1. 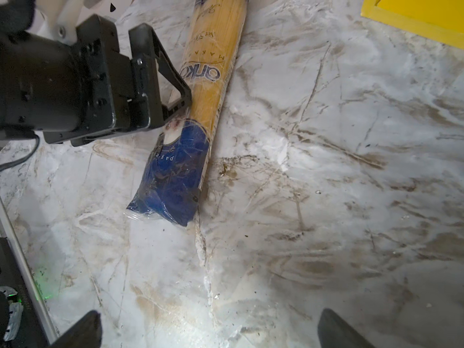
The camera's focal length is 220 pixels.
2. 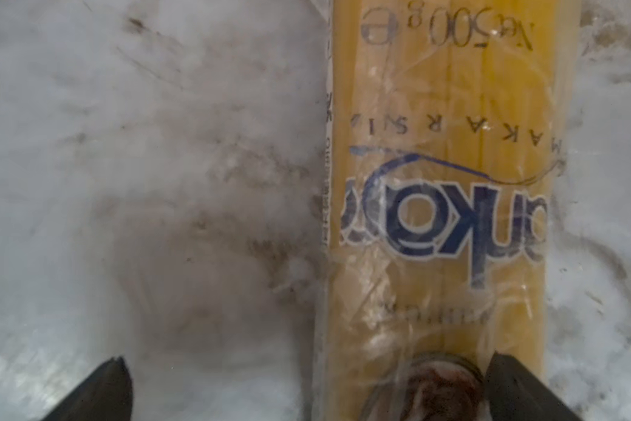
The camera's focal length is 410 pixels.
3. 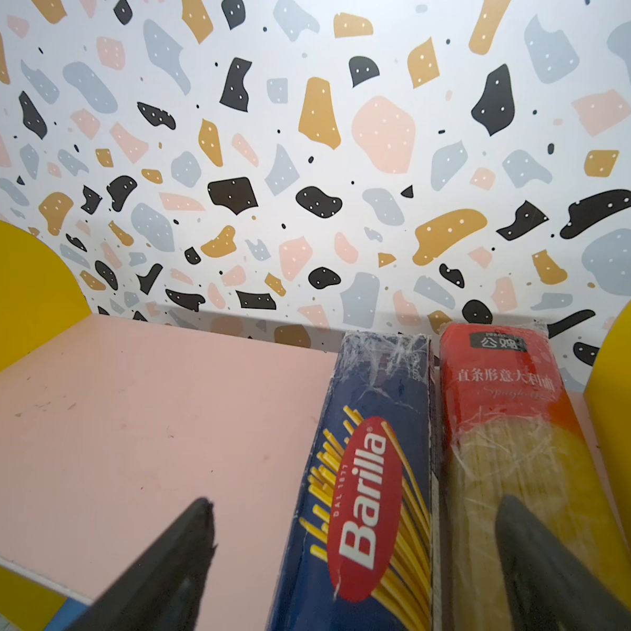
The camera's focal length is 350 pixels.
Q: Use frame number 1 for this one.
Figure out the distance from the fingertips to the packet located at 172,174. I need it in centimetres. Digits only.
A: 13.8
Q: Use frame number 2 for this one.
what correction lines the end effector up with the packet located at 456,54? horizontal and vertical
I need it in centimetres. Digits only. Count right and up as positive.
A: +3.7, +6.3
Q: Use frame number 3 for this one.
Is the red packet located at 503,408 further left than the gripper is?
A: No.
